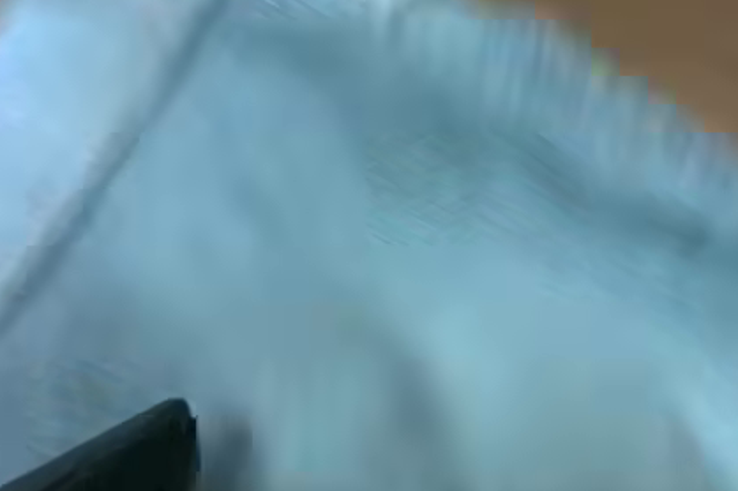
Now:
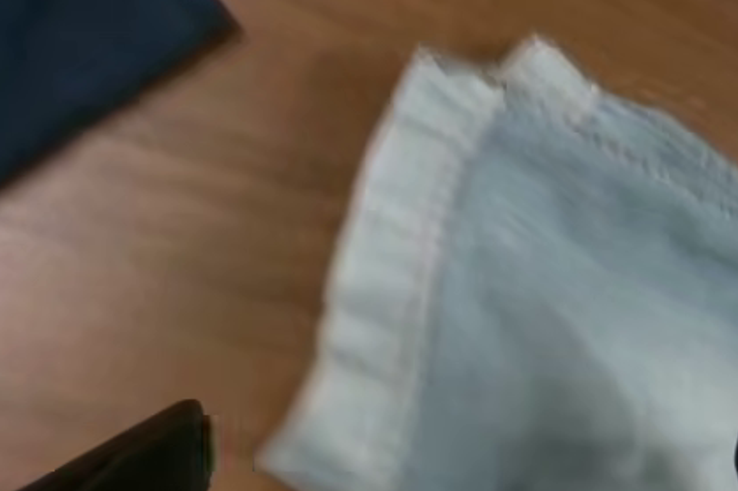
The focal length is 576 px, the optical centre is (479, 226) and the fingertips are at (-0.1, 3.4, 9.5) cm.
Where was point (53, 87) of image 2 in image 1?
out of view
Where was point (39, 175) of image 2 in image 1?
out of view
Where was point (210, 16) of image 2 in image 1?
out of view
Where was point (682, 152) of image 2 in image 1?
[556, 74]
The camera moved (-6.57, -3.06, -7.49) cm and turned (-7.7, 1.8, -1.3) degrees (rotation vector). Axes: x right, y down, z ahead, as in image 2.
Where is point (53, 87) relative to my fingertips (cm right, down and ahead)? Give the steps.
Match in image 1: out of view, so can't triangulate
Estimated depth ≈ 17.3 cm
Right of the camera ≈ -13.0 cm
Down from the camera ≈ -4.2 cm
From the fingertips = (right, down, depth) − fingertips = (-13.0, -4.2, 17.3) − (-0.1, 3.4, 9.5) = (-12.9, -7.6, 7.8) cm
Is that point where the fingertips would close? no
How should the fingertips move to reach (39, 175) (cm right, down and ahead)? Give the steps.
Match in image 1: out of view, so can't triangulate
Estimated depth ≈ 17.7 cm
Right of the camera ≈ -13.7 cm
Down from the camera ≈ -1.6 cm
From the fingertips = (right, down, depth) − fingertips = (-13.7, -1.6, 17.7) − (-0.1, 3.4, 9.5) = (-13.6, -5.0, 8.2) cm
Is that point where the fingertips would close? no
